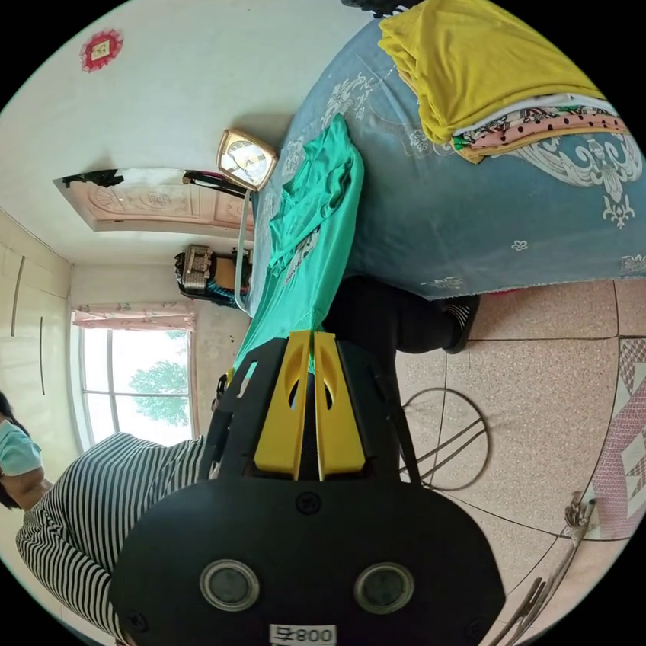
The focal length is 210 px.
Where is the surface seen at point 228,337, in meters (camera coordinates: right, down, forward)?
(-1.514, 0.212, 3.231)

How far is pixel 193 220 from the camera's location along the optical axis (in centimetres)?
196.0

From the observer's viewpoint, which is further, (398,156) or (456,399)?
(456,399)

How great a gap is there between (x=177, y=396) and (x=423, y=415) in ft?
12.019

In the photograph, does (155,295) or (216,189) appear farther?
(155,295)

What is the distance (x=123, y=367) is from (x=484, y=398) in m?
4.305

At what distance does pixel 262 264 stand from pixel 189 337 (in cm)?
258.4

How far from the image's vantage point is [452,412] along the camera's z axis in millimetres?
741

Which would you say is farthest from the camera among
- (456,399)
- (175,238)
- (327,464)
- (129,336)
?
(129,336)

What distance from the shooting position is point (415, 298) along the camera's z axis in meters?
0.511

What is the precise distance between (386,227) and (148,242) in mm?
3014

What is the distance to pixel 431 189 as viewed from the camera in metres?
0.256

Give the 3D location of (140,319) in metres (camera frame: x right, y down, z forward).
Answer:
(-2.738, -0.102, 2.512)

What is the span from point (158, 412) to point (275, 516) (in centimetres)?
414.3

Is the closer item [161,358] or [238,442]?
[238,442]

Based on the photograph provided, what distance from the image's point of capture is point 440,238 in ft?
0.939

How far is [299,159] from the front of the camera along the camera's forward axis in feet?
2.494

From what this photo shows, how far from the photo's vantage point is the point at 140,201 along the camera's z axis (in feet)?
4.599

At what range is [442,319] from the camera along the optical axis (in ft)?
1.964

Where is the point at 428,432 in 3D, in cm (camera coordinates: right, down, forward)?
(48.7, 48.4, 82.6)

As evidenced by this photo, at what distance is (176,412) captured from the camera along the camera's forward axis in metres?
2.923

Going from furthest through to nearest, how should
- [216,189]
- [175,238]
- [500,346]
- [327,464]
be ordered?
[175,238], [216,189], [500,346], [327,464]

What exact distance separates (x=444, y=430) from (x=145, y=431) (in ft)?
13.934
